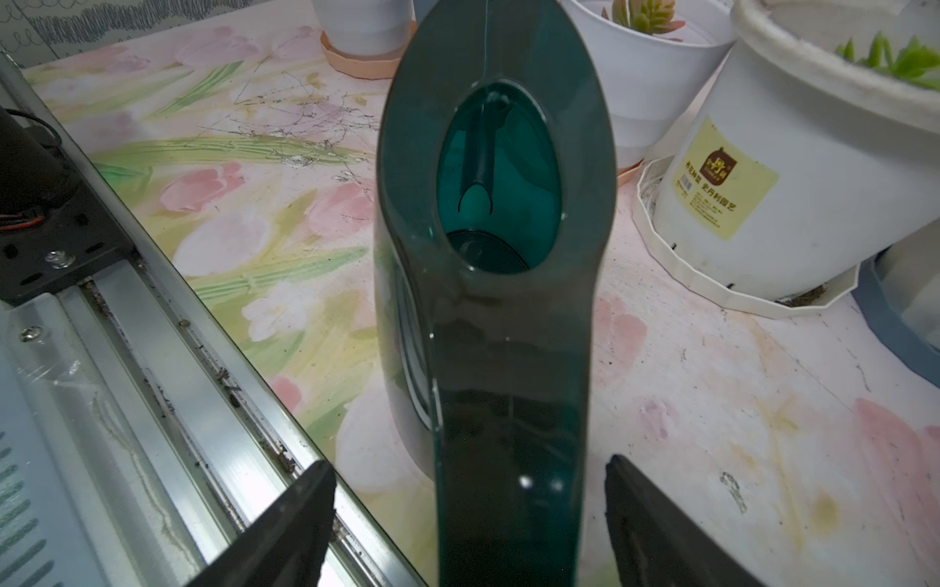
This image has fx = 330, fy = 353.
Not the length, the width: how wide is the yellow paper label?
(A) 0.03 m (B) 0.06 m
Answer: (B) 0.06 m
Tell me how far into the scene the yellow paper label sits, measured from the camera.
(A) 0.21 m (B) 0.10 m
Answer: (A) 0.21 m
